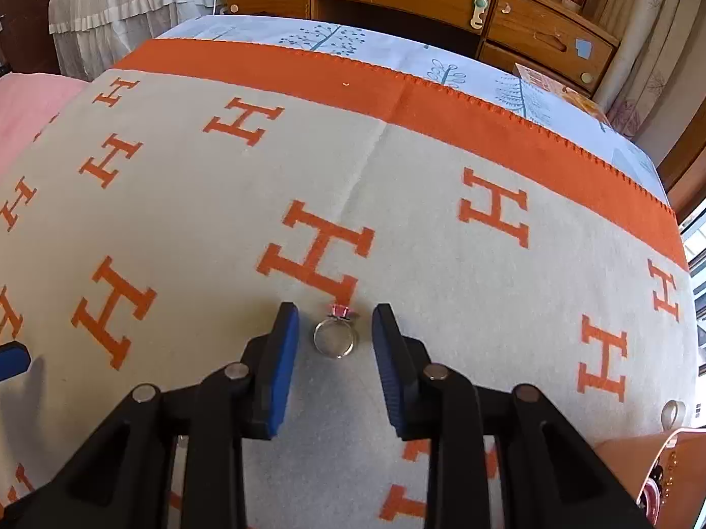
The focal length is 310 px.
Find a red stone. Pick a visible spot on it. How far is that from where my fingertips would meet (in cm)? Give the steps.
Where the fingertips would meet: at (337, 317), depth: about 12.9 cm
Red stone: at (335, 335), depth: about 12.4 cm
Forward = object depth - fingertip depth = 12.4 - 12.9 = -0.5 cm
Right of the fingertips: about -0.1 cm
Down from the fingertips: about 0.7 cm
Distance = sqrt(forward^2 + right^2 + down^2) = sqrt((-0.5)^2 + (-0.1)^2 + 0.7^2) = 0.9 cm
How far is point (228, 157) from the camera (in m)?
0.180
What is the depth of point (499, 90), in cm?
24.7
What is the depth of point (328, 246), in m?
0.148
